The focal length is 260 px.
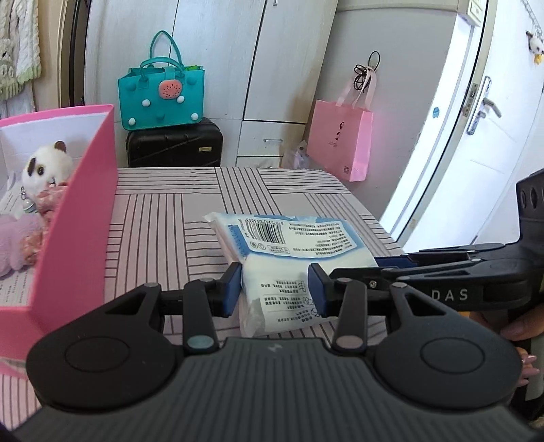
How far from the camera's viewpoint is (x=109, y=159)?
0.796 ft

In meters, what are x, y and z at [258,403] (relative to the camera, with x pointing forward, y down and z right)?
(0.038, 0.036, -0.003)

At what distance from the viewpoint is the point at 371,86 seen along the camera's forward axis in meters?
0.774

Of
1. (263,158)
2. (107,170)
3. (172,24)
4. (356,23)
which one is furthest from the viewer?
(263,158)

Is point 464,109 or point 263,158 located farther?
point 263,158

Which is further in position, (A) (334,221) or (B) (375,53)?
(B) (375,53)

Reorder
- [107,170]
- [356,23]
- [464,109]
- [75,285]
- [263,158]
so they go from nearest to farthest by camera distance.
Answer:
[75,285]
[107,170]
[464,109]
[356,23]
[263,158]

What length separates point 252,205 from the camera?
324mm

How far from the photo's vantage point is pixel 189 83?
715mm

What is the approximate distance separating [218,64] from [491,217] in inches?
63.77

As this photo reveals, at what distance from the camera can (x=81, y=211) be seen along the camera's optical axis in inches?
5.49

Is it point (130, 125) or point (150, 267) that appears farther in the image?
point (130, 125)

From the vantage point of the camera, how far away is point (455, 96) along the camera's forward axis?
56.4 cm

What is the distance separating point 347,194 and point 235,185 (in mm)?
183

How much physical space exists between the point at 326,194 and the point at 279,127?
85.6 cm

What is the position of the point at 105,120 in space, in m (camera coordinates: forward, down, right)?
(0.205, -0.092, -0.171)

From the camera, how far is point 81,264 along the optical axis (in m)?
0.130

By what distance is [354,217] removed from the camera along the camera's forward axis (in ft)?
1.160

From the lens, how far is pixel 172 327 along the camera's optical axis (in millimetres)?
169

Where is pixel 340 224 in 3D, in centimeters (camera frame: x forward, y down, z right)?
(18.3, 1.0, 4.9)

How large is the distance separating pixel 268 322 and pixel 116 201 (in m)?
0.251

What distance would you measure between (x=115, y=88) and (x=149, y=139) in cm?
30.2

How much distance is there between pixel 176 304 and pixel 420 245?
1101 millimetres
